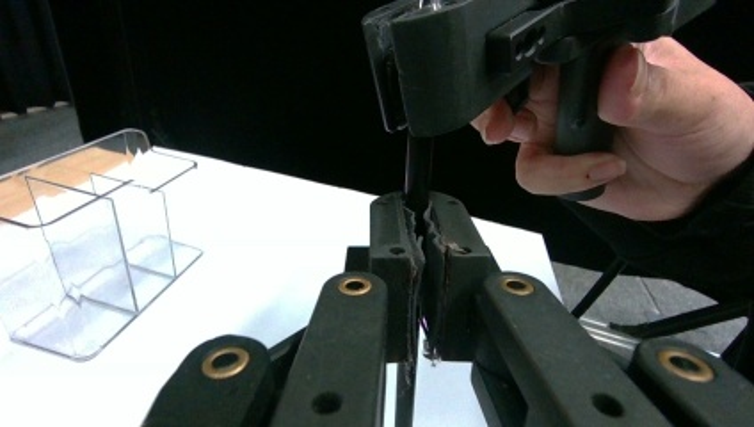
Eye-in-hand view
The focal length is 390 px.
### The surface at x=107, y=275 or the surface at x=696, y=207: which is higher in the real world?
The surface at x=696, y=207

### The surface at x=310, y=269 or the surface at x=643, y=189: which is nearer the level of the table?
The surface at x=310, y=269

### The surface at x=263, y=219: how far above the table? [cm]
About 0.0 centimeters

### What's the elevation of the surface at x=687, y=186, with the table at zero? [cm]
About 16.8 centimeters

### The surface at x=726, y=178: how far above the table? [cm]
About 17.6 centimeters

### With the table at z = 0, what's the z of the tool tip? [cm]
About 16.2 centimeters

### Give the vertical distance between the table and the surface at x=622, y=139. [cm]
About 18.3 centimeters

